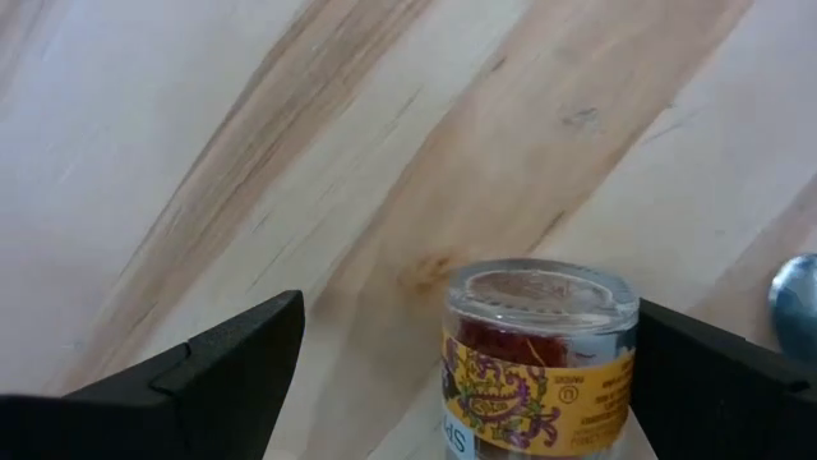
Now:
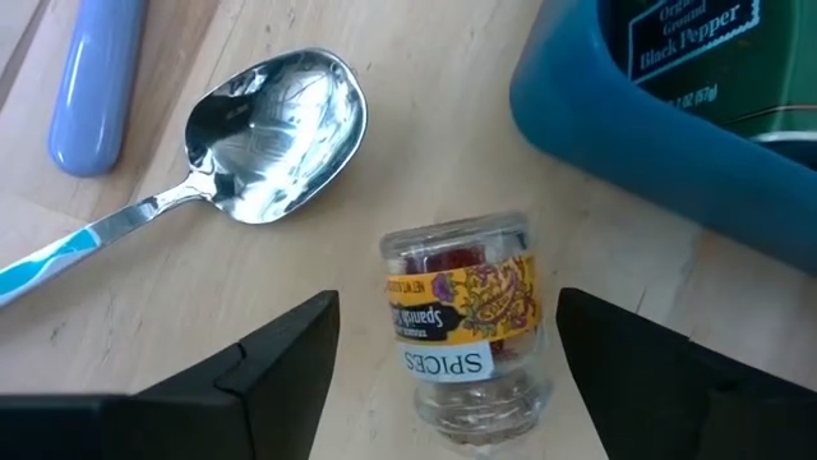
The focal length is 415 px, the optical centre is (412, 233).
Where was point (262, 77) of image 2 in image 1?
out of view
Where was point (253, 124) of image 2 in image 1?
out of view
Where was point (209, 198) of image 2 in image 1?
out of view
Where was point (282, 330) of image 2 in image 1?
on the gripper
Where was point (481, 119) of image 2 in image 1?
out of view
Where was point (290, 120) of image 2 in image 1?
out of view
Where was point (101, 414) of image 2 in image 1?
on the gripper
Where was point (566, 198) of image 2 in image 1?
out of view
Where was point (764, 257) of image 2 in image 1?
out of view
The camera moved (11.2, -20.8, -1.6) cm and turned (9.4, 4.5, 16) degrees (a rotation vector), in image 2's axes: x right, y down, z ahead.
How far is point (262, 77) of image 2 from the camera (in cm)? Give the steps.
Match in image 1: out of view, so can't triangulate
Depth by eye ≈ 10.9 cm
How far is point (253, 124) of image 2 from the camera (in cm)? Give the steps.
Match in image 1: out of view, so can't triangulate
Depth by eye ≈ 10.9 cm
